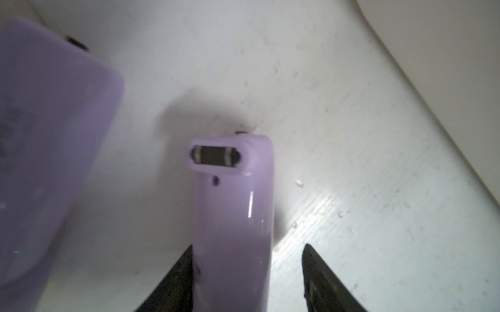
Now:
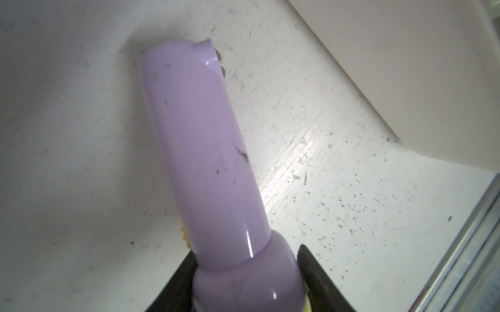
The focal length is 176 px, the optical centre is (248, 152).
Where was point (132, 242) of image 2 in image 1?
out of view
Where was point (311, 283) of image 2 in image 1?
on the gripper
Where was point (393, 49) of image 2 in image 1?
out of view
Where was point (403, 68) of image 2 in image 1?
out of view
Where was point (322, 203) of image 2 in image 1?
out of view
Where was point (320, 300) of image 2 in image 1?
on the gripper
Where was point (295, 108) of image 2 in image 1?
[456, 256]
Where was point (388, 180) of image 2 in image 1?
out of view
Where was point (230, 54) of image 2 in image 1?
[408, 209]
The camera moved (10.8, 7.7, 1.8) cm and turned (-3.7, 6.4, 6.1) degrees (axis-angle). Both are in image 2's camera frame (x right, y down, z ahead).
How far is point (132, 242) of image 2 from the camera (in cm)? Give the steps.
Match in image 1: out of view, so can't triangulate
Depth by eye ≈ 11.3 cm
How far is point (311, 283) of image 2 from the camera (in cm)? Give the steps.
Match in image 1: it moves with the camera, so can't triangulate
Depth by eye ≈ 7.4 cm
